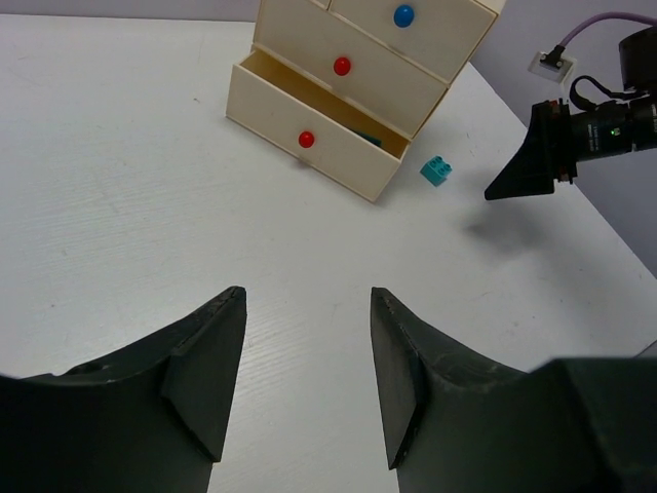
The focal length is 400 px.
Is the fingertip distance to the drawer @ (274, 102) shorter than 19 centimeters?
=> nope
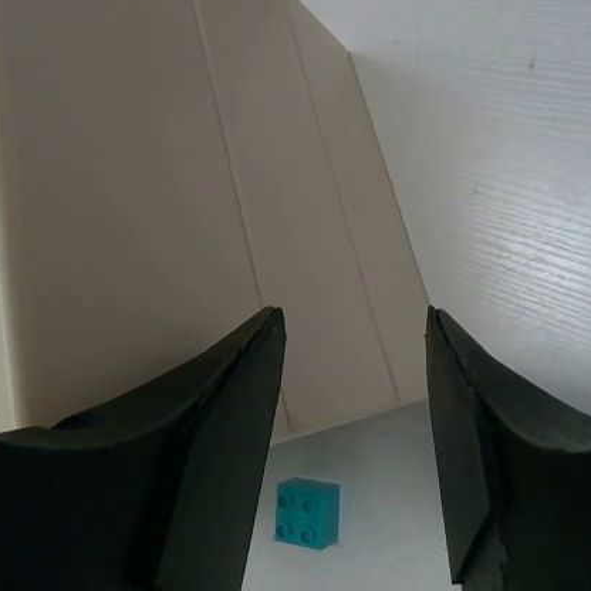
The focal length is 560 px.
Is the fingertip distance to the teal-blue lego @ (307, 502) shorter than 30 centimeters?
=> yep
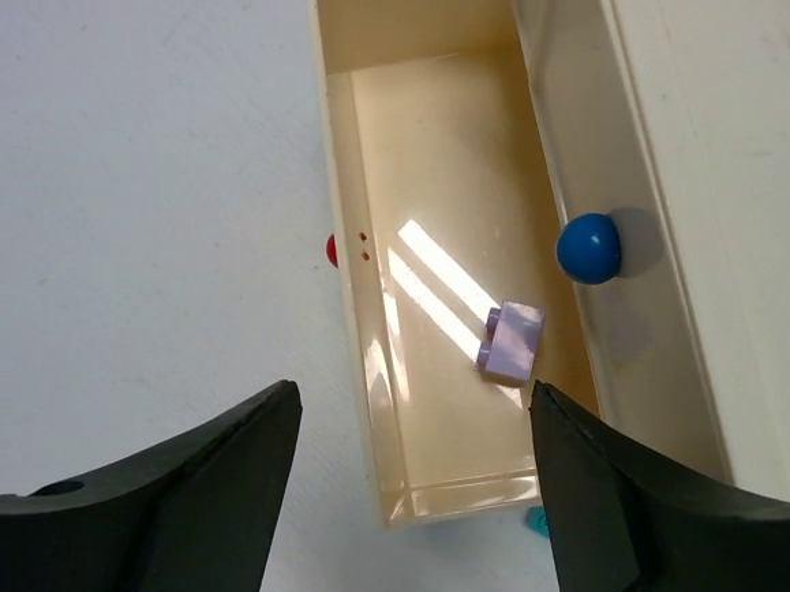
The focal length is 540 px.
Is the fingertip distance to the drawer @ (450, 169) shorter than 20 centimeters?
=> yep
